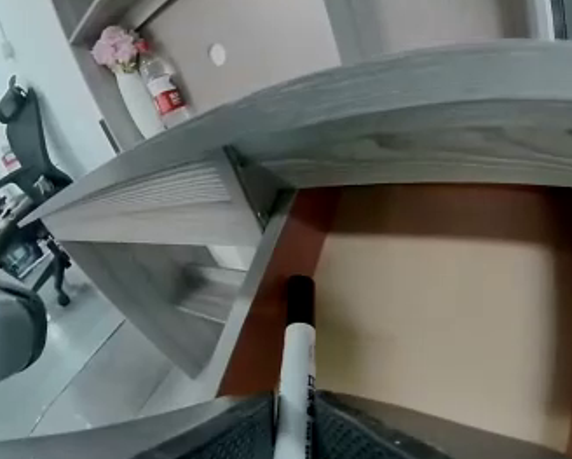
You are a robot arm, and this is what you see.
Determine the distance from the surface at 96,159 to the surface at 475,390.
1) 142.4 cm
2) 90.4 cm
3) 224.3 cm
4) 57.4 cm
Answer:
1)
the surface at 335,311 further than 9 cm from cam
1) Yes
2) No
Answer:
1)
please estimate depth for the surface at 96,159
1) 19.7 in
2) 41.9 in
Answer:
2)
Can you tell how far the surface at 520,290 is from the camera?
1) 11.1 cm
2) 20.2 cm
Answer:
1)
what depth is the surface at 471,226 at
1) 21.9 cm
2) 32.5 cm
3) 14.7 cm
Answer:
3)
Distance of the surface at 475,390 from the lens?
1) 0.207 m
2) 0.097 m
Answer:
2)
